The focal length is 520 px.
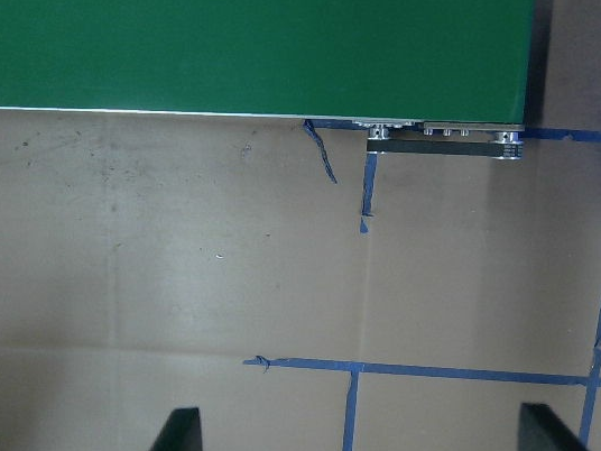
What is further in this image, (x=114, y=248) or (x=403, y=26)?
(x=114, y=248)

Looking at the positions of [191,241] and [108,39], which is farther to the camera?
[191,241]

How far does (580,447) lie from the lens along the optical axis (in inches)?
4.60

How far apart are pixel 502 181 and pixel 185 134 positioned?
300mm

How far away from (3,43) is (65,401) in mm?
354

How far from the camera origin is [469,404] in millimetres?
521

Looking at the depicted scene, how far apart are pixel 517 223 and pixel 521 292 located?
6.8cm

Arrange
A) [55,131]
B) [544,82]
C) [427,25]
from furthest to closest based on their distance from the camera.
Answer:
[55,131], [544,82], [427,25]

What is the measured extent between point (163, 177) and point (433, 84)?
263 mm

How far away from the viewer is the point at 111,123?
49.8cm

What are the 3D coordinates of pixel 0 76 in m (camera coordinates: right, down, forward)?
(-0.240, -0.119, 0.426)

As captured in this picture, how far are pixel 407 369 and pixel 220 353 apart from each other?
19.0cm

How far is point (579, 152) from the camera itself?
47.1 centimetres

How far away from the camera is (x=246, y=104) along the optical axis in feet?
1.357

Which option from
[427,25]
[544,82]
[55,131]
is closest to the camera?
[427,25]

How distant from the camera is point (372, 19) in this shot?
1.306 ft

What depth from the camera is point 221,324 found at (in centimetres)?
52.6

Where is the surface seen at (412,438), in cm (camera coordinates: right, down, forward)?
(11.5, 21.9, 53.2)

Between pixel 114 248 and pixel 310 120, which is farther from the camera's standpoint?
pixel 114 248

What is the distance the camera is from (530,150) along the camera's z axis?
0.474 m

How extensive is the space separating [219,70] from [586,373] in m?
0.450

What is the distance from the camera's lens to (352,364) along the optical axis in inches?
20.58

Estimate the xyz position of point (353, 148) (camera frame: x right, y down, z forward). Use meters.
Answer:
(0.050, -0.072, 0.486)
